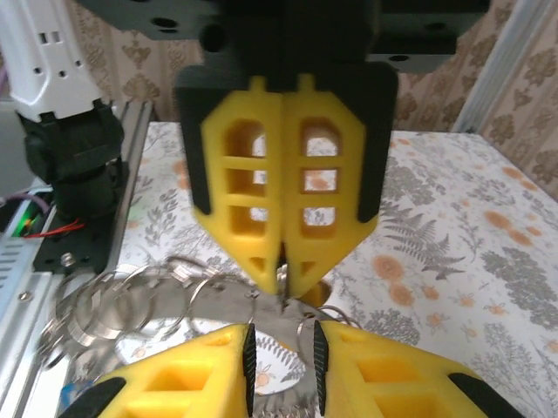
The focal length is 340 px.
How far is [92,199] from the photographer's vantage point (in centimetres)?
39.3

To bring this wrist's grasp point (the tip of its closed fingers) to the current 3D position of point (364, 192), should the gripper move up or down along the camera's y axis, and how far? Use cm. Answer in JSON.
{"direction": "up", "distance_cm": 4.0}

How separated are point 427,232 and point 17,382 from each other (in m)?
0.491

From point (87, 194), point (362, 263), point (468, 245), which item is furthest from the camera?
point (468, 245)

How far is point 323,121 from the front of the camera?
0.082m

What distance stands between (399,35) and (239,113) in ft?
0.192

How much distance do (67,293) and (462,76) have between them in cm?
84.0

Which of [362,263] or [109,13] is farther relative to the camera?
[362,263]

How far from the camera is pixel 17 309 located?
0.324m

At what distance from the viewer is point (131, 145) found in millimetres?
553

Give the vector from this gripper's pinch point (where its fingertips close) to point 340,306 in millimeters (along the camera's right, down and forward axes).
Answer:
(64, 72, 284)

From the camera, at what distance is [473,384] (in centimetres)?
6.0

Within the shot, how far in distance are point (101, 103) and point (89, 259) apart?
0.167 m

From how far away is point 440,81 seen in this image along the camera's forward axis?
75.4 cm

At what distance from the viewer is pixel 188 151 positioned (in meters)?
0.087

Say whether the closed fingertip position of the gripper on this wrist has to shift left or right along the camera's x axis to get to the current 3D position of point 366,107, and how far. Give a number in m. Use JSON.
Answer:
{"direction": "right", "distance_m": 0.018}

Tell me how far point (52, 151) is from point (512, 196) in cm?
68.0

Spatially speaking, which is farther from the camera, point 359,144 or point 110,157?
point 110,157

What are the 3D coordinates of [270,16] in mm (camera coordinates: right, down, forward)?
(-2, -43, 75)

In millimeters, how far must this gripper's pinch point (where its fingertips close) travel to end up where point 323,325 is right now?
13

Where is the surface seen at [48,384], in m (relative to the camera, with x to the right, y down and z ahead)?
(-0.195, 0.147, 0.282)

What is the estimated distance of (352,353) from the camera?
72mm

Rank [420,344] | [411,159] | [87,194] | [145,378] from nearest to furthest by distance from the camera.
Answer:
[145,378] → [420,344] → [87,194] → [411,159]

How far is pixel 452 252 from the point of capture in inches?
18.32

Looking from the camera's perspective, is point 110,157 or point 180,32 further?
point 110,157

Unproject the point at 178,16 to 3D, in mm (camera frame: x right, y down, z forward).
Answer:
(-26, -49, 85)

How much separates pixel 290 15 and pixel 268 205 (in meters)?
0.045
